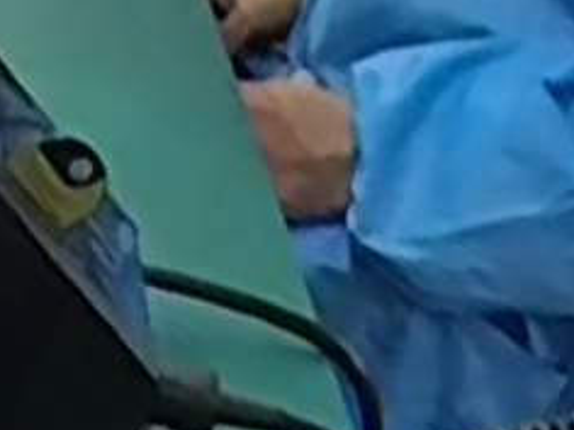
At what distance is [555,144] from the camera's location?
1026mm

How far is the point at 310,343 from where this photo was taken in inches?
21.98

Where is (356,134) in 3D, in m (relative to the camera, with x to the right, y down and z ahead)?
(0.040, -0.047, 1.052)

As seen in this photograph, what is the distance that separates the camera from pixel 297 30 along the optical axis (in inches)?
50.01

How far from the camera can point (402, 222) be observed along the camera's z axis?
103.8cm

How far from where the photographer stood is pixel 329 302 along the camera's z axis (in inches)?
42.93

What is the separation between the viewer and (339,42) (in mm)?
1205

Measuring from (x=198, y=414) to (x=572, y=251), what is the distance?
57.8 centimetres

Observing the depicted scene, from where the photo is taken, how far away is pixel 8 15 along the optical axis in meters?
0.85

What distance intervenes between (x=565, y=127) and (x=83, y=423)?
61.7cm

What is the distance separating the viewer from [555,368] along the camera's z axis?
1.10m

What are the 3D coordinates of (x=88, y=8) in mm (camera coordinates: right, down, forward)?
(-94, -98, 842)

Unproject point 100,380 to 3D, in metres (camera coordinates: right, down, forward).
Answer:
(-0.048, 0.042, 0.454)

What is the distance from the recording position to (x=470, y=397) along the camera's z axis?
1.10 m

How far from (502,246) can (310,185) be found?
0.12 m

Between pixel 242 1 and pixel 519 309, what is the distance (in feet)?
1.22

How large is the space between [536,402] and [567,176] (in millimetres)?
162
